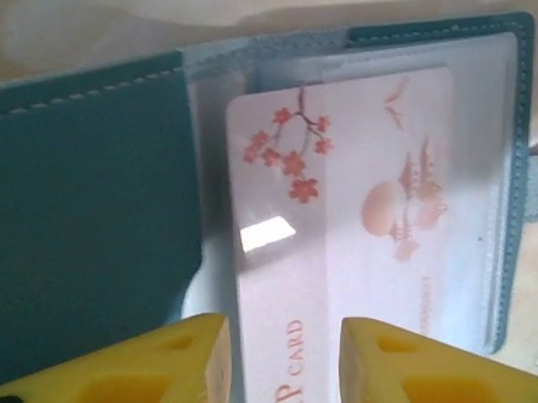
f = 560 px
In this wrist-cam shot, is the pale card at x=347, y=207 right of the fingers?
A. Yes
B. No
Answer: A
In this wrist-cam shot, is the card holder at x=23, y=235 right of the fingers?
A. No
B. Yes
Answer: A
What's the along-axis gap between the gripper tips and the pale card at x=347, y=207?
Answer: 29 millimetres
